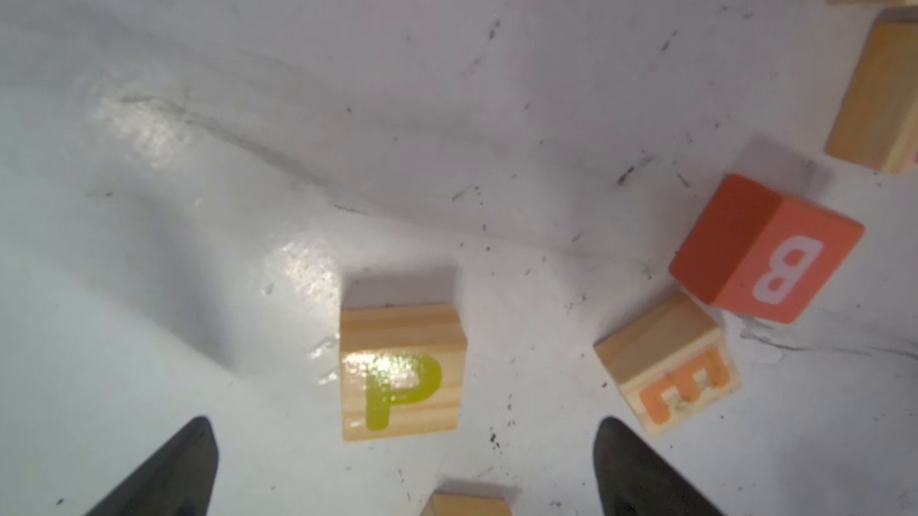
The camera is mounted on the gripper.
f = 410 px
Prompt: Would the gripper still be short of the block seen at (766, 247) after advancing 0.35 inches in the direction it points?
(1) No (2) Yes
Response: (2)

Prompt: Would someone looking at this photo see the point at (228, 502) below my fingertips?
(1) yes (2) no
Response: (1)

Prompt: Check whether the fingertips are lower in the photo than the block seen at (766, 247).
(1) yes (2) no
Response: (1)

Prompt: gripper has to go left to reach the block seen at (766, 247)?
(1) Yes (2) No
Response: (2)

